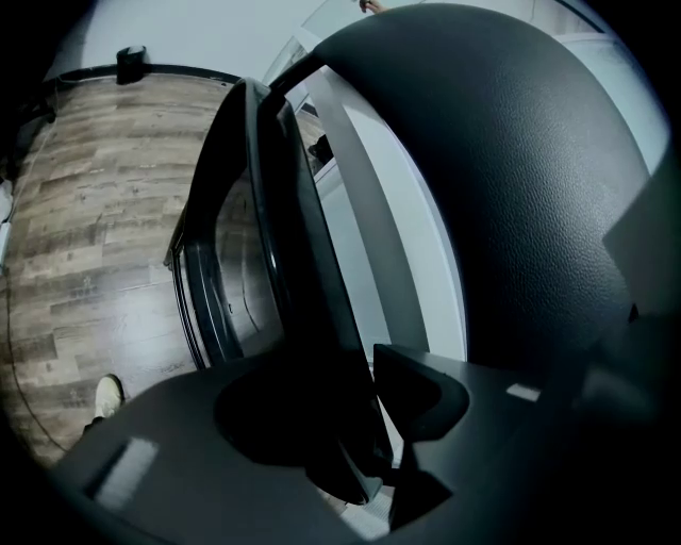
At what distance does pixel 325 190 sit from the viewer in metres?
0.930
